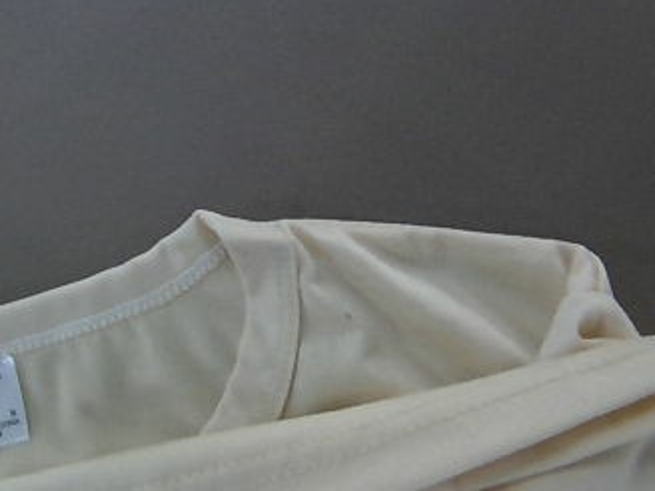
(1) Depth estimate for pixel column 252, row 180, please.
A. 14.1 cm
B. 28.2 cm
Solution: B
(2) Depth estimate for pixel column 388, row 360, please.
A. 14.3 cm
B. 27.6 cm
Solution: B
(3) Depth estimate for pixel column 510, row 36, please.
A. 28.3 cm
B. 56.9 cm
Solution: A
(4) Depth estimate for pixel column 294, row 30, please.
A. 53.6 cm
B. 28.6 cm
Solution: B
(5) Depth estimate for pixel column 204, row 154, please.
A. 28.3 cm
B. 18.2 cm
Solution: A
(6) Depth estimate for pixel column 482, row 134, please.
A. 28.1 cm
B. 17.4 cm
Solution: A
